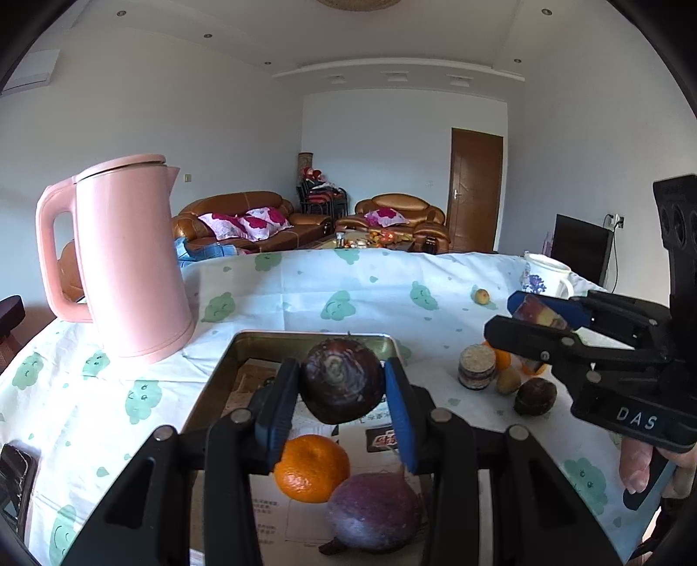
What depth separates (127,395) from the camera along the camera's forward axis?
0.623 feet

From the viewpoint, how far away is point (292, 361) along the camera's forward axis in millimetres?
114

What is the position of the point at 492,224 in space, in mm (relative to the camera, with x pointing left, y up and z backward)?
(-2514, 1223, -3776)

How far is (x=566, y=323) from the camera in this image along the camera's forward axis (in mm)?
109

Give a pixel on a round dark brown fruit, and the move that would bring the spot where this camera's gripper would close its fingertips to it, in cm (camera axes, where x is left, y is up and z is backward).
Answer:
(339, 371), offset (0.0, 0.4, 2.0)

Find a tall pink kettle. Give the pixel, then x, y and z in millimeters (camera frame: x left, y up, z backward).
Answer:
(130, 261), at (215, 38, -207)

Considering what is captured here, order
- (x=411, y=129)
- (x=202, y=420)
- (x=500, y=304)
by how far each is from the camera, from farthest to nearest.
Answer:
(x=411, y=129) → (x=500, y=304) → (x=202, y=420)

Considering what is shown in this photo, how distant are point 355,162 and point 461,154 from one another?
179.5cm

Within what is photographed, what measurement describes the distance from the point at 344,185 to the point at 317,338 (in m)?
4.505

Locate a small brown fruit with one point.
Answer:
(508, 381)

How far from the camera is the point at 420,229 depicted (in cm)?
330.6

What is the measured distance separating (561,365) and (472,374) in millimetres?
141

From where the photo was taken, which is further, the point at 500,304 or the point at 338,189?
the point at 338,189

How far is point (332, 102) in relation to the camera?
3.774 m

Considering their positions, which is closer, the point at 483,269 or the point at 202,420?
the point at 202,420

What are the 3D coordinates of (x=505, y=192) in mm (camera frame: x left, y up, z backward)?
(-2674, 1715, -3495)

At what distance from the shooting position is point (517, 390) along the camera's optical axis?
0.224 m

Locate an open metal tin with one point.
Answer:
(244, 348)

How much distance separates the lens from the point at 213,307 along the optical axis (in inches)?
14.25

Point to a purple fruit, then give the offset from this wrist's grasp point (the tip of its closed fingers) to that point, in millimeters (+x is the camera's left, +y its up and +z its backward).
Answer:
(375,510), offset (-16, -63, 38)

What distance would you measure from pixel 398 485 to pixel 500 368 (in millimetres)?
199

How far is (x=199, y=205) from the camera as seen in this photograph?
7.681 ft
